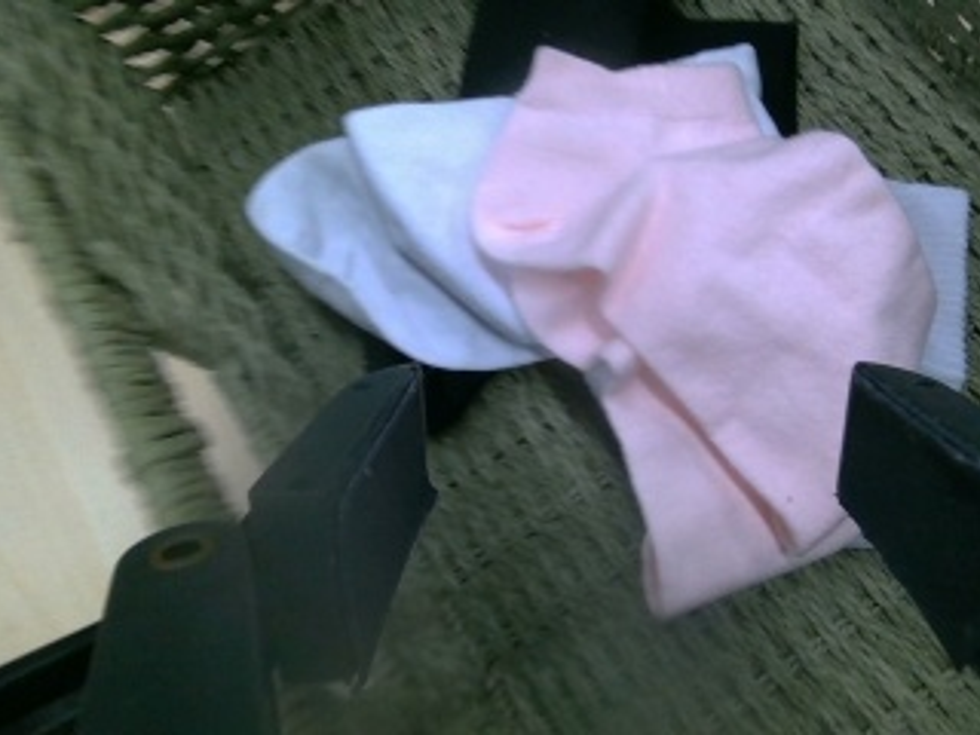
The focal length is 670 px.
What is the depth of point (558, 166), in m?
0.200
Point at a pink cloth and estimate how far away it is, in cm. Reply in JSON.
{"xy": [699, 246], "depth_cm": 17.5}
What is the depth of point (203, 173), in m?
0.244
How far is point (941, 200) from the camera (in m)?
0.211
